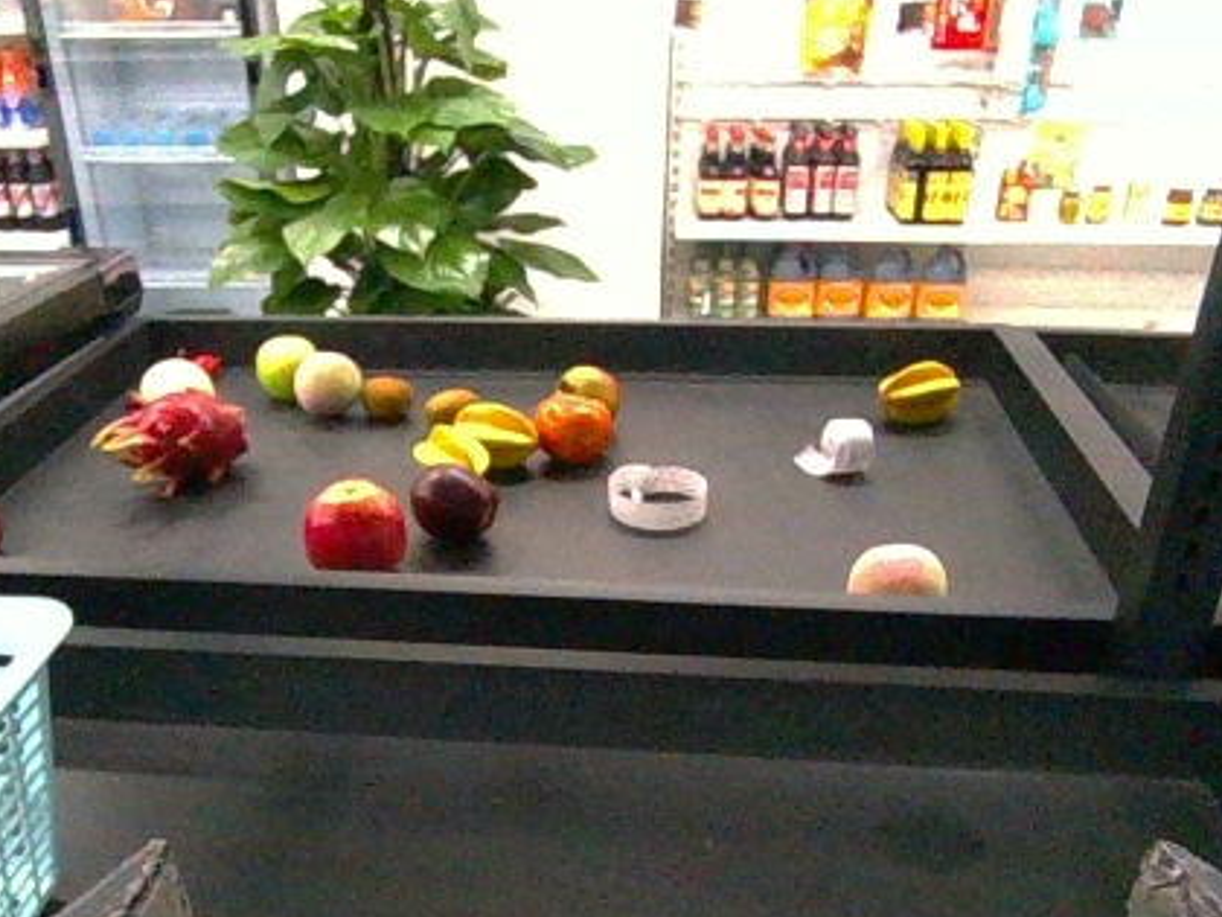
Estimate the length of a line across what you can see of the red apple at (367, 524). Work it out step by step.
Real size ≈ 8.8 cm
Edge pixels: (304, 524), (405, 524)
Size in pixels = 405 - 304 = 101 px
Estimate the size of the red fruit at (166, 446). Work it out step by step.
Real size ≈ 12.9 cm
Edge pixels: (121, 462), (242, 421)
Size in pixels = √((242 - 121)² + (462 - 421)²) = 128 px
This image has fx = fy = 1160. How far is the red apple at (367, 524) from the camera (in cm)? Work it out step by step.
Depth = focal length × real size / size in pixels = 1160 × 8.8 / 101 = 101.1 cm
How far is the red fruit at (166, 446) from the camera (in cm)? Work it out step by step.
Depth = focal length × real size / size in pixels = 1160 × 12.9 / 128 = 116.9 cm
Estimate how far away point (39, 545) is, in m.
1.080
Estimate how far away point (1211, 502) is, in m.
0.734
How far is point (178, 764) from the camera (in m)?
0.814
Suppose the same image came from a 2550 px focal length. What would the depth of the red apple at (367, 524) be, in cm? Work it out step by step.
Depth = focal length × real size / size in pixels = 2550 × 8.8 / 101 = 222.2 cm
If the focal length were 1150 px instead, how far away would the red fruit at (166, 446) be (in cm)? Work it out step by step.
Depth = focal length × real size / size in pixels = 1150 × 12.9 / 128 = 115.9 cm
